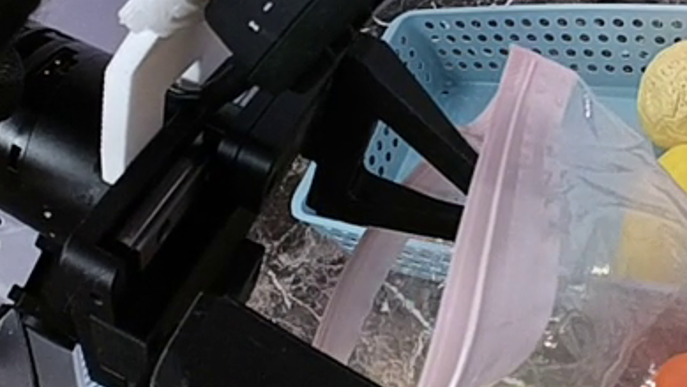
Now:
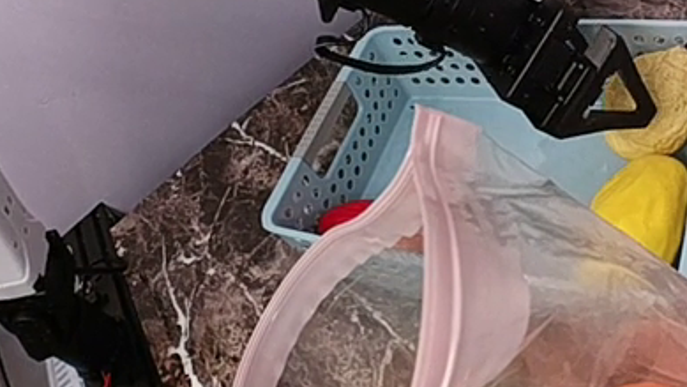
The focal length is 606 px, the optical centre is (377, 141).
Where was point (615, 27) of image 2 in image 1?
[652, 12]
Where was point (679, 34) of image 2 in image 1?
out of view
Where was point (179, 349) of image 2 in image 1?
hidden
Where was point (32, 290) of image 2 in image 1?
moved
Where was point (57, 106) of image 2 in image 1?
hidden
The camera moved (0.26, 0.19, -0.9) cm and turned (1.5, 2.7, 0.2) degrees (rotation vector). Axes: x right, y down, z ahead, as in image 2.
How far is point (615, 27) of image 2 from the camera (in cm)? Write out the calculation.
Same point in image 1: (652, 12)
Lens distortion: too large to triangulate
Estimated depth ≈ 41.2 cm
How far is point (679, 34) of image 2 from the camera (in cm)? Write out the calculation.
Same point in image 1: out of view, so can't triangulate
Estimated depth ≈ 38.4 cm
